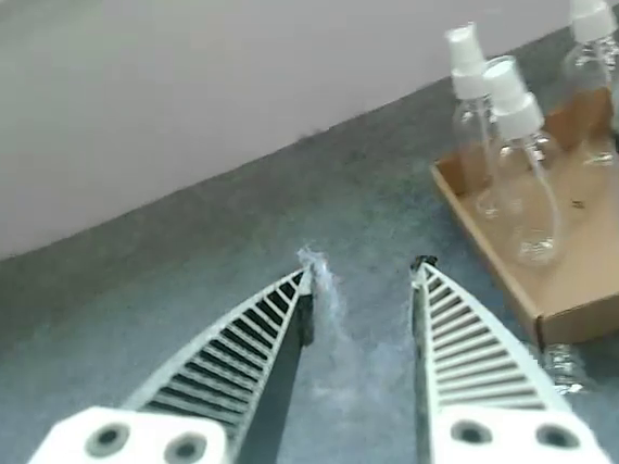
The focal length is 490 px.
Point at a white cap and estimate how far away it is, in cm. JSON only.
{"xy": [518, 115], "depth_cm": 26.3}
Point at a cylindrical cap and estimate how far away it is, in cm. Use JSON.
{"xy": [467, 57], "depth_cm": 28.7}
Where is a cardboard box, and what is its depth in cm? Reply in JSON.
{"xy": [591, 292], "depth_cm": 28.8}
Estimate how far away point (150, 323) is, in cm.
41.0
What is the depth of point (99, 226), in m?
0.531
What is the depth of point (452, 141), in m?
0.416
